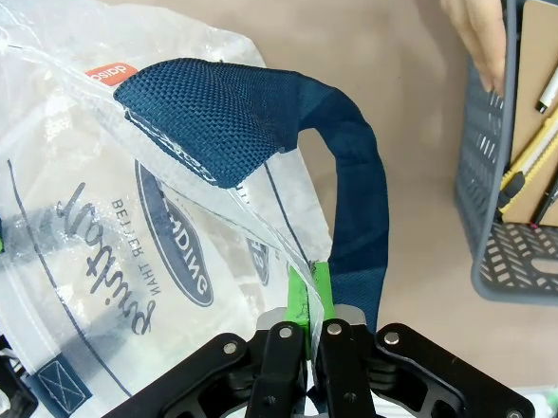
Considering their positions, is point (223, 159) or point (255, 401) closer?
point (255, 401)

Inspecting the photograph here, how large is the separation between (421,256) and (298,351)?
0.261 meters

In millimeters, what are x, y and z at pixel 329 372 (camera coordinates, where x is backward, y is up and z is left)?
(-83, -43, -13)

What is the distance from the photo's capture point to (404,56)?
27.6 centimetres

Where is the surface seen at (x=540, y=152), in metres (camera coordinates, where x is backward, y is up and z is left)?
(-0.248, 0.053, -0.236)

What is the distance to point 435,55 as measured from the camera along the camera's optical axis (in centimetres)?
26.5

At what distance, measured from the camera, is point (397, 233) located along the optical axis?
0.323m

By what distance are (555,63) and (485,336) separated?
289 millimetres

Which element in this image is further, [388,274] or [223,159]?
[388,274]

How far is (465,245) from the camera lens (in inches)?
11.80

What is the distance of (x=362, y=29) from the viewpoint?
0.927 ft

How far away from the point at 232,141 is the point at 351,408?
0.085 m

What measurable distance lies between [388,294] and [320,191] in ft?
0.423

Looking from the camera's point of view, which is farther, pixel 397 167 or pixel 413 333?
pixel 397 167

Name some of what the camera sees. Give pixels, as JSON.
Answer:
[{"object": "navy strap handle", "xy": [348, 168]}]

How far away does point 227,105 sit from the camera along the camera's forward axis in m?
0.110

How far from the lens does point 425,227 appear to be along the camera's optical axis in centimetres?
31.0

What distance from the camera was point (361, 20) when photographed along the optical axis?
0.280 meters
